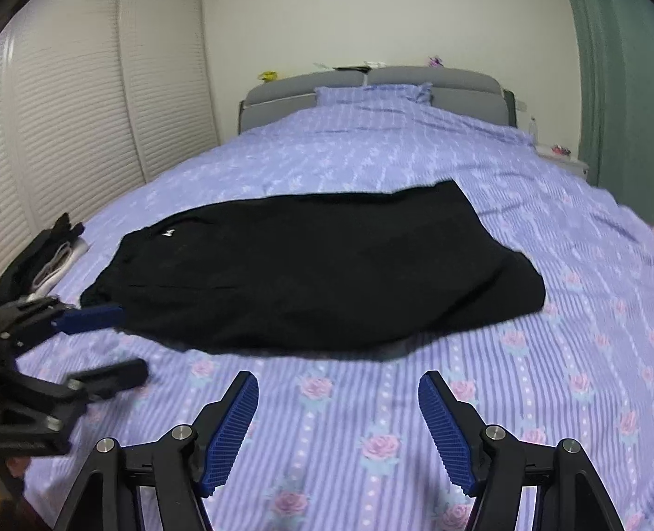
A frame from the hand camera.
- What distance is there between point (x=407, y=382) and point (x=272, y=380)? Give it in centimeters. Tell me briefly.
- Roughly 9.4 centimeters.
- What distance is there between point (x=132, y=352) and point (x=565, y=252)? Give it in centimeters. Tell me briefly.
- Roughly 50.6 centimeters.
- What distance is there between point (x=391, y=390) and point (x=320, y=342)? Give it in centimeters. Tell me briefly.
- Roughly 6.1 centimeters.
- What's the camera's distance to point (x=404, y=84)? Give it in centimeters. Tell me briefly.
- Somewhere near 146.6 centimeters.
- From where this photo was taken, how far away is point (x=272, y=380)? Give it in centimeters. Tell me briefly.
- Approximately 18.9 centimeters.
